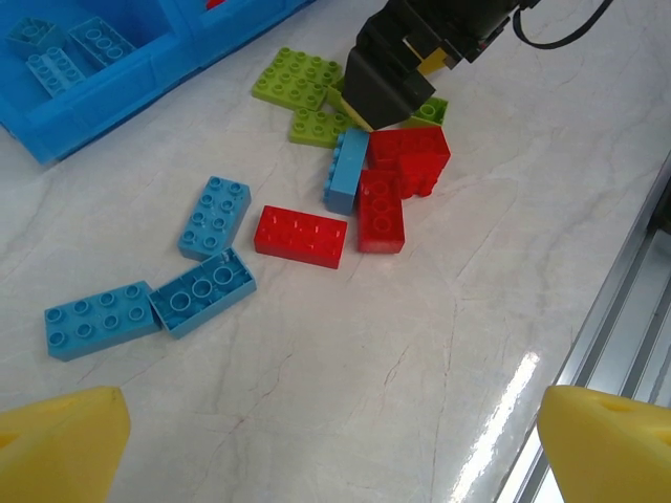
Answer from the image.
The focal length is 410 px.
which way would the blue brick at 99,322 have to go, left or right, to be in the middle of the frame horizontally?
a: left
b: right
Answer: b
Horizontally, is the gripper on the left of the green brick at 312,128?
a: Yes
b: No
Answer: b
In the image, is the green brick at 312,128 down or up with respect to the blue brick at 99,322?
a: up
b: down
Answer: a
